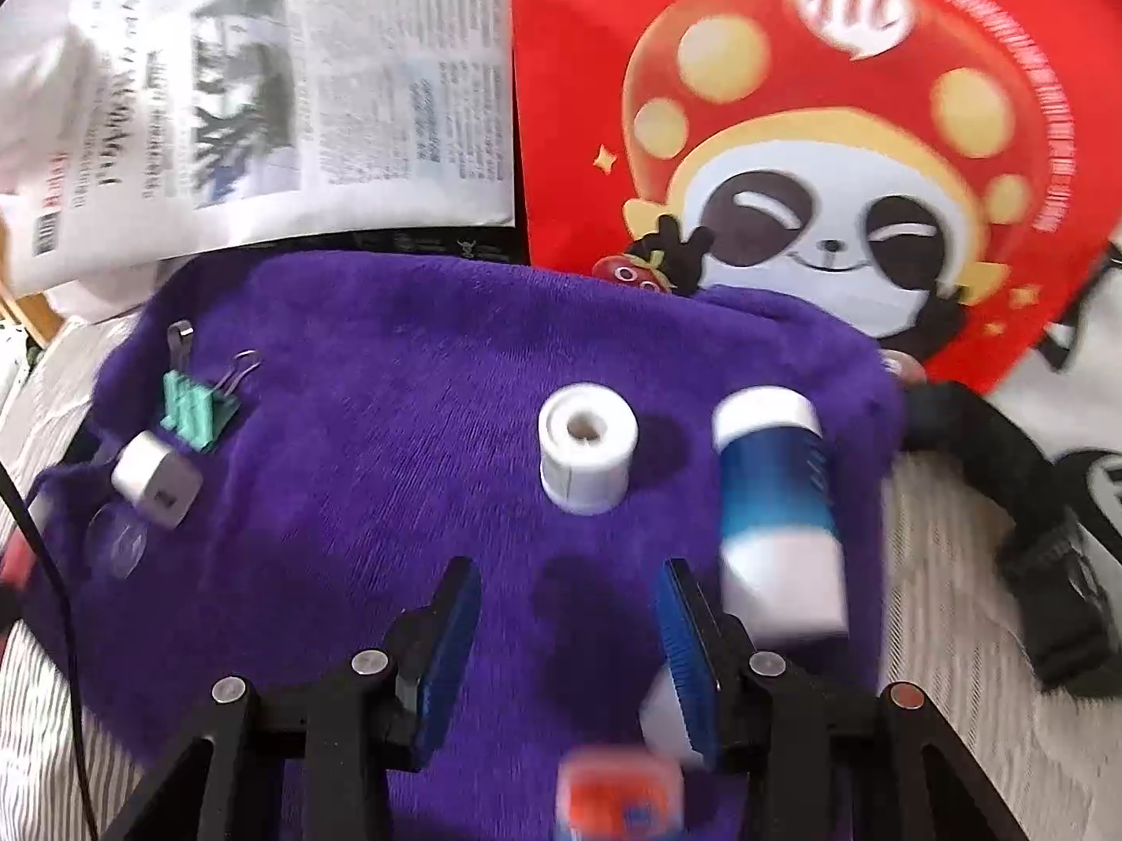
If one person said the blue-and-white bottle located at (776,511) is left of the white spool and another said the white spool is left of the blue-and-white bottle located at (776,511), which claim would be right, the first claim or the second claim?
the second claim
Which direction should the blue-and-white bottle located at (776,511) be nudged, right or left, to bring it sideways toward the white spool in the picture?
left
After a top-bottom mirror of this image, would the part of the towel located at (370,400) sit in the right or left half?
left
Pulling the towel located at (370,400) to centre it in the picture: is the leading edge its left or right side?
right
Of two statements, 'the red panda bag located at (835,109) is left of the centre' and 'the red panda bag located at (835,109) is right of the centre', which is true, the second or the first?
the second
